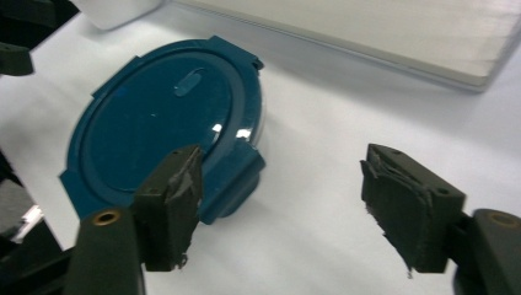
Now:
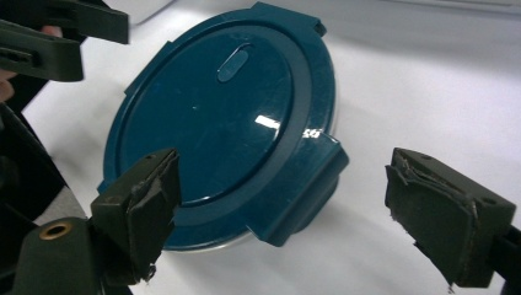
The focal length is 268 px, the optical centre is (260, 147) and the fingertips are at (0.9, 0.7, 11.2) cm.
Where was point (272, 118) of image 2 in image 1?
[212, 129]
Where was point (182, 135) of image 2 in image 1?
[141, 136]
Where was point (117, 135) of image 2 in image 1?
[82, 131]
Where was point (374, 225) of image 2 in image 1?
[291, 220]
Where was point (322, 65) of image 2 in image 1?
[254, 93]
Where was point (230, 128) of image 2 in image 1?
[180, 133]
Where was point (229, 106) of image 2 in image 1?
[181, 116]
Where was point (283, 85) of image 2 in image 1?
[224, 104]
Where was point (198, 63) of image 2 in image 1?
[160, 78]
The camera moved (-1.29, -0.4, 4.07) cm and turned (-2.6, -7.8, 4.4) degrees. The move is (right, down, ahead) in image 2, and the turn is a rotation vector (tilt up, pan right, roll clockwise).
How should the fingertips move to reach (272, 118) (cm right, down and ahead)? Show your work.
Match in image 1: (212, 129)
Lens distortion: small
Corrected for the turn = (212, 129) rotated by (2.6, 7.8, -4.4) degrees = (247, 119)
Disparity in x = 247 − 272 = -25 px
Pixels from centre = 247 − 260 = -13 px
Depth = (focal length × move right − pixels from centre × move ahead) / disparity = (268 × (-1.29) − (-13) × 4.07) / (-25) = (-345.72 − (-52.91)) / (-25) = -292.81 / (-25) = 11.7 cm
Right of the camera = (x − centre x) × depth / focal length = (272 − 260) × 11.7 / 268 = 0.5 cm
Down from the camera = (y − centre y) × depth / focal length = (118 − 147) × 11.7 / 268 = -1.3 cm
Offset = (right, down, depth) − fingertips = (0.5, -1.3, 11.7) − (0.9, 0.7, 11.2) = (-0.4, -2.0, 0.5) cm
If I closed now, would that point be between the fingertips? maybe
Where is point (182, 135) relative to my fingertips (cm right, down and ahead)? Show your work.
Match in image 1: (141, 136)
Lens distortion: small
Corrected for the turn = (141, 136) rotated by (2.6, 7.8, -4.4) degrees = (181, 132)
Disparity in y = 132 − 135 = -3 px, too small to triangulate
Estimated depth ≈ 14.4 cm
Right of the camera = (x − centre x) × depth / focal length = (182 − 260) × 14.4 / 268 = -4.2 cm
Down from the camera = (y − centre y) × depth / focal length = (135 − 147) × 14.4 / 268 = -0.6 cm
Offset = (right, down, depth) − fingertips = (-4.2, -0.6, 14.4) − (0.9, 0.7, 11.2) = (-5.1, -1.3, 3.2) cm
If I closed now, would that point be between the fingertips? no
